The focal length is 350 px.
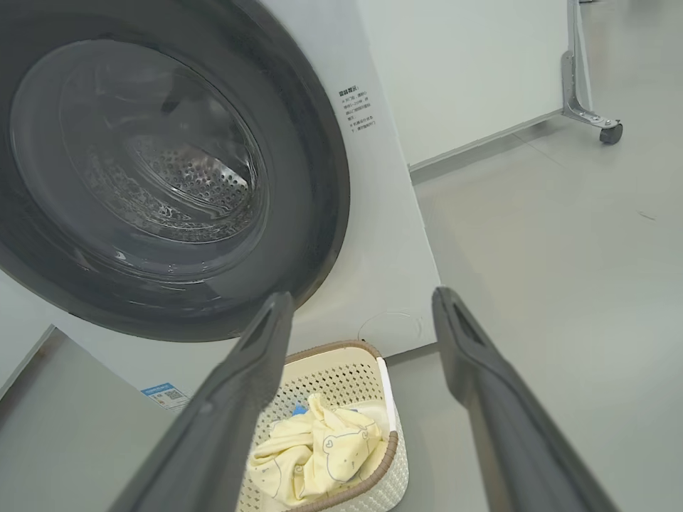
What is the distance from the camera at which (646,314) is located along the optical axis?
53.4cm

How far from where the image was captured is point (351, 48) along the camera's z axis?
0.35 meters

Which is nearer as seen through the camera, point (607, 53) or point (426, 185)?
point (426, 185)

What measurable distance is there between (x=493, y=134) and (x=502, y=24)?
291 mm

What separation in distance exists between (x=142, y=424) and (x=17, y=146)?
24.77 inches

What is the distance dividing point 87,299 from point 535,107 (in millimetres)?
1182

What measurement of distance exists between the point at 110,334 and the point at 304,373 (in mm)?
310

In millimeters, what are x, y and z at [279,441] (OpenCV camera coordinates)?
(-87, 263, 504)

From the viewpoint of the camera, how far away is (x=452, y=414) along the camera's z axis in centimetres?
54.1

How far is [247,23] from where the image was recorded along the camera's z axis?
30.3cm

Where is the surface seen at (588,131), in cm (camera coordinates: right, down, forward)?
(73.9, -37.6, 101.4)

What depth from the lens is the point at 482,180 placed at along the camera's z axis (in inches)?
40.43

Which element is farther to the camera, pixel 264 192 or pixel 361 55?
pixel 264 192

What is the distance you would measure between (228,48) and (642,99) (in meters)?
1.29

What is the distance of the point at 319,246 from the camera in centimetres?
44.1

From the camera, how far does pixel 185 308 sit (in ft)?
1.68

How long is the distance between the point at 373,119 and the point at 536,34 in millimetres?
845

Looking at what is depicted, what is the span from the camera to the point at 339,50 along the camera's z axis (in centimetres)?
35.1

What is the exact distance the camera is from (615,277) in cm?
60.7

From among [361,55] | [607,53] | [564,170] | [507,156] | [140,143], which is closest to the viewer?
[361,55]

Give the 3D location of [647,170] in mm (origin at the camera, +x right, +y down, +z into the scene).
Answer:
(722, -203, 784)

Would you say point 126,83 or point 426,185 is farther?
point 426,185

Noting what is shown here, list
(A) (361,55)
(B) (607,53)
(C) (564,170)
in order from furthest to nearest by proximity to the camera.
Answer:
1. (B) (607,53)
2. (C) (564,170)
3. (A) (361,55)
